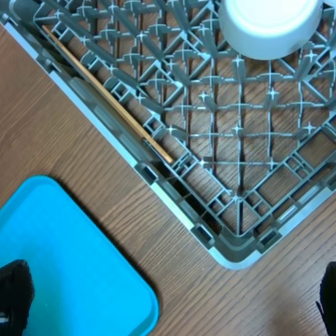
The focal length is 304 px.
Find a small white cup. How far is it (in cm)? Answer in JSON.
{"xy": [269, 23], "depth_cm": 31.4}
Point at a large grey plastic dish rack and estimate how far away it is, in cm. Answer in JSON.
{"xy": [225, 246], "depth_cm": 34.5}
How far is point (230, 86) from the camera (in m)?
0.411
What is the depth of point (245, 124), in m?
0.407
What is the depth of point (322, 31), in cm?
37.6
